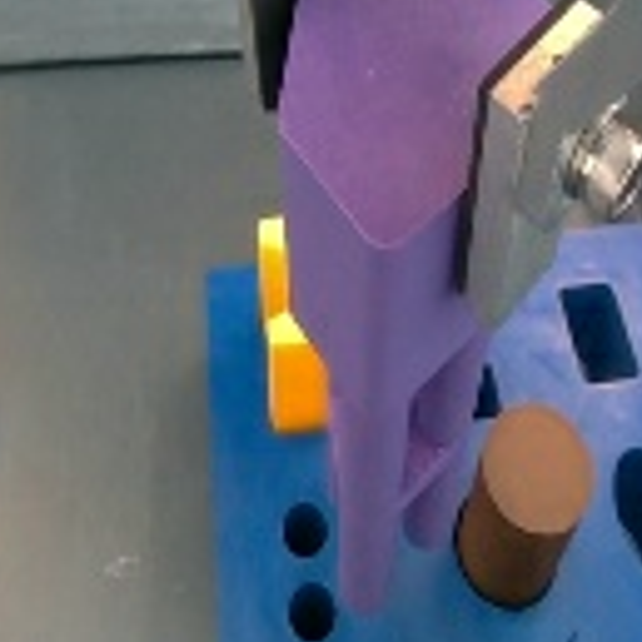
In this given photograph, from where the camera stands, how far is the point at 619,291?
1.249 feet

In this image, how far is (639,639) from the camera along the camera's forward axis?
0.995 ft

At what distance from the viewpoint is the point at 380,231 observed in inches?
4.77

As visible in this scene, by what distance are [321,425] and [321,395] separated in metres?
0.016

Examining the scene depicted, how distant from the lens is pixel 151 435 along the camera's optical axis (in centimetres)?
39.6

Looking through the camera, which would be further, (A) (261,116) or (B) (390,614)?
(A) (261,116)

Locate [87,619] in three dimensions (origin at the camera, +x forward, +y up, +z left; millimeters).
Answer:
(355, -101, 105)

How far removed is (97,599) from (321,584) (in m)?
0.113

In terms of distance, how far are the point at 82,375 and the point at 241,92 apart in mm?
181

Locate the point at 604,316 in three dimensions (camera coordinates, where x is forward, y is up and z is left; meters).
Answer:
(0.391, 0.002, -0.145)

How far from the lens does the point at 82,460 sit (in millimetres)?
390

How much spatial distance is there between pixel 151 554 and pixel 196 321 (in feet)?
0.337

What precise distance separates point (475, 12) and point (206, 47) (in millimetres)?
406

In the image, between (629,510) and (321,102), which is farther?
(629,510)

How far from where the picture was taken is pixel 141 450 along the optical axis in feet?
1.288

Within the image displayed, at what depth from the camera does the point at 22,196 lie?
46.5cm

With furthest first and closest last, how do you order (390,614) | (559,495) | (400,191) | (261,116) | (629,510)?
(261,116) → (629,510) → (390,614) → (559,495) → (400,191)

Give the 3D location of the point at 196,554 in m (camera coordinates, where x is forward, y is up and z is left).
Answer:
(0.369, -0.083, 0.058)

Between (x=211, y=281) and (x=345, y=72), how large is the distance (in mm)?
250

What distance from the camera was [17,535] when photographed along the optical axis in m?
0.372

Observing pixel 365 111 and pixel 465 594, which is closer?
pixel 365 111

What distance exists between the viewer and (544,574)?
29.3cm

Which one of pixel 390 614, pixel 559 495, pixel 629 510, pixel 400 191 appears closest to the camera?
pixel 400 191
